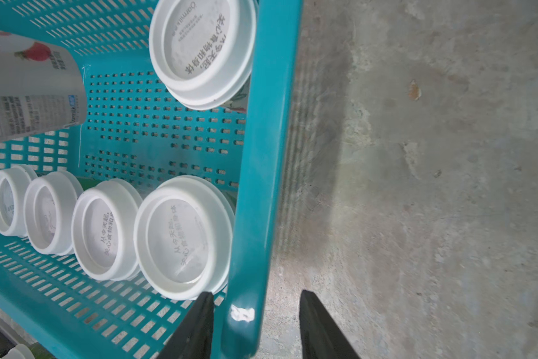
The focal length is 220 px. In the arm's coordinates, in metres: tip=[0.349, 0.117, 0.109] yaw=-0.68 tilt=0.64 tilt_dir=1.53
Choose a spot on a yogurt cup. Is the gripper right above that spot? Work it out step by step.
Yogurt cup: pixel (10, 181)
Going straight down, the gripper lands at: (257, 300)
Offset right in the image ≈ -0.271 m
Offset up in the image ≈ 0.049 m
Image right, in the arm's axes = (cos(yaw), sin(yaw)) = (cos(-0.68), sin(-0.68)) = (0.778, -0.629)
Image up, in the arm's axes = (-sin(yaw), cos(yaw)) = (0.629, 0.778)
Move = offset right * image right + offset up * image up = -0.271 * (0.778, -0.629) + 0.049 * (0.629, 0.778) = (-0.180, 0.209) m
Target = tip + move = (0.349, 0.117) + (-0.180, 0.209) = (0.169, 0.326) m
Distance to move = sqrt((-0.180)^2 + 0.209^2) = 0.276 m
Lined up (within 0.02 m)? 0.276 >= 0.02, so no
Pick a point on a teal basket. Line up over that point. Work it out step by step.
Teal basket: pixel (142, 140)
Going straight down, the gripper lands at: (257, 300)
Offset right in the image ≈ -0.188 m
Offset up in the image ≈ 0.095 m
Image right, in the arm's axes = (cos(yaw), sin(yaw)) = (cos(-0.68), sin(-0.68)) = (0.778, -0.629)
Image up, in the arm's axes = (-sin(yaw), cos(yaw)) = (0.629, 0.778)
Move = offset right * image right + offset up * image up = -0.188 * (0.778, -0.629) + 0.095 * (0.629, 0.778) = (-0.087, 0.192) m
Target = tip + move = (0.349, 0.117) + (-0.087, 0.192) = (0.262, 0.309) m
Distance to move = sqrt((-0.087)^2 + 0.192^2) = 0.211 m
Lined up already (within 0.02 m)? 0.211 >= 0.02, so no
